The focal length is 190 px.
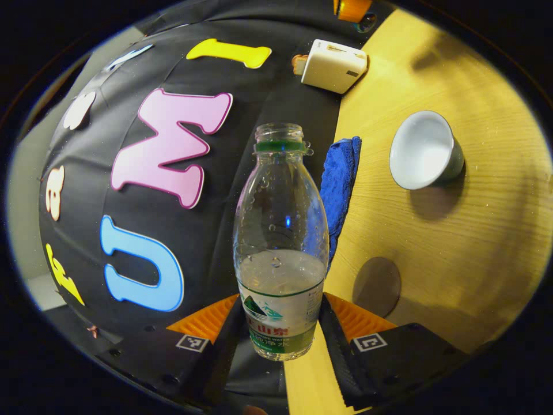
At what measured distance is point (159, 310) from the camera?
43.2 centimetres

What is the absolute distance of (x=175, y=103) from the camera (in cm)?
37.6

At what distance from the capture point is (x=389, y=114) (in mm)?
223

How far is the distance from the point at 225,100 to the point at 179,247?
459 millimetres

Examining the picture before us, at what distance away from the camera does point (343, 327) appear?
0.270ft

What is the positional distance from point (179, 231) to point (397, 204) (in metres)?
0.47

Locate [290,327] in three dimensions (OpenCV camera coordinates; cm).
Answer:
(0.9, 8.9, 9.7)

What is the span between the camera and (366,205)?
0.26 metres

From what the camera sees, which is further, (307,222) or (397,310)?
(397,310)

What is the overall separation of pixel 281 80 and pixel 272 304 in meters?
0.59

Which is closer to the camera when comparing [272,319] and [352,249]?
[272,319]

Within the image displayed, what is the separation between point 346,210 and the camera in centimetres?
32.3

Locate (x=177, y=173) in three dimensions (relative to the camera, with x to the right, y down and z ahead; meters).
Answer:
(-0.244, -0.096, 0.404)

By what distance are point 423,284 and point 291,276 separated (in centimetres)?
13.2

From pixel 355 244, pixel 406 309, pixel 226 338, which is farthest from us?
pixel 355 244

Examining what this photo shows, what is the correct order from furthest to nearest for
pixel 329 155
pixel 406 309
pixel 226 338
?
pixel 329 155 → pixel 406 309 → pixel 226 338

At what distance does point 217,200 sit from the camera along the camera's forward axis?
436 mm

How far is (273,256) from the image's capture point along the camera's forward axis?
3.68 inches

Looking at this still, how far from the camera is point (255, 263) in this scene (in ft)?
0.31

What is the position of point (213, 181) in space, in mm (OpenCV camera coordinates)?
(-153, -73, 428)

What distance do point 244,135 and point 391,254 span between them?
1.402ft

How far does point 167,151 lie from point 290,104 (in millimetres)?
354
